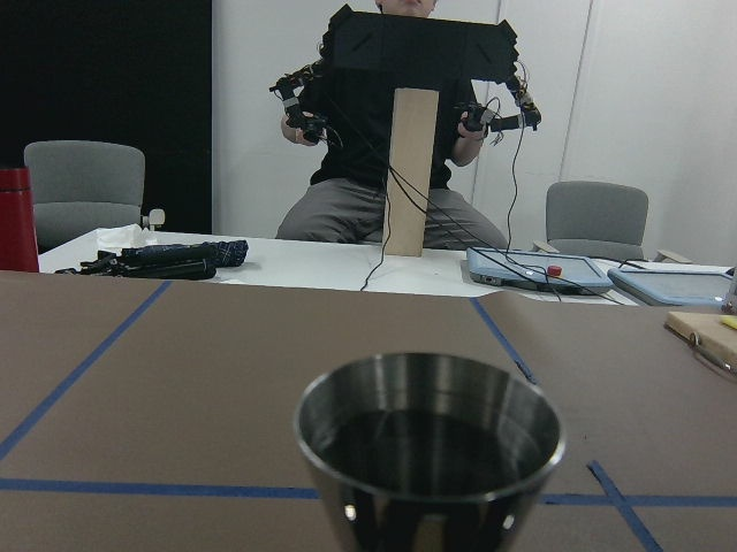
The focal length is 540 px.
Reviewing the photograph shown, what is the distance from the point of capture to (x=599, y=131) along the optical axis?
2.596 m

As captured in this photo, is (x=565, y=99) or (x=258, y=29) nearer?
(x=258, y=29)

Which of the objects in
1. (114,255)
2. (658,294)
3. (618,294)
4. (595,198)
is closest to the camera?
(114,255)

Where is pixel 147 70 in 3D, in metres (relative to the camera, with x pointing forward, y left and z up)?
(2.206, 0.913, 0.861)

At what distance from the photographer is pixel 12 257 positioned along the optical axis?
0.736 meters

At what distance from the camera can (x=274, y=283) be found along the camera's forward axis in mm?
1051

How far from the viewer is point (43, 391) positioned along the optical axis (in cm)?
42.6

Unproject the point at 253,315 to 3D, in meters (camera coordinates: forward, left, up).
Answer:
(0.612, 0.132, -0.042)

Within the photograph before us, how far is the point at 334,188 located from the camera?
62.20 inches

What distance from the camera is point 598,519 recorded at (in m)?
0.335

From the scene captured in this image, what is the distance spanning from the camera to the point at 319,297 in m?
0.688

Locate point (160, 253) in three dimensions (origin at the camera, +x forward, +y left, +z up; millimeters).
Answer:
(995, 388, 47)

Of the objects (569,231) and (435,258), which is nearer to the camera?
(435,258)

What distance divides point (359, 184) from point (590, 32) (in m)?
1.575

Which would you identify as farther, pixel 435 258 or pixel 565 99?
pixel 565 99

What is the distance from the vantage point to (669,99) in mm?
2585

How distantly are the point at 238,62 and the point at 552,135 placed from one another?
1494 millimetres

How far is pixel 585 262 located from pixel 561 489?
1006mm

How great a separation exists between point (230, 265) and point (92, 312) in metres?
0.539

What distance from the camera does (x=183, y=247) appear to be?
3.404 ft

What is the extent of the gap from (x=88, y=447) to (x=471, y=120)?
126.2cm

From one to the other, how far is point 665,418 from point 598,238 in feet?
6.532

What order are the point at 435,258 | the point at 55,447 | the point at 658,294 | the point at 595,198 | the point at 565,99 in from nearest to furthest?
the point at 55,447, the point at 658,294, the point at 435,258, the point at 595,198, the point at 565,99
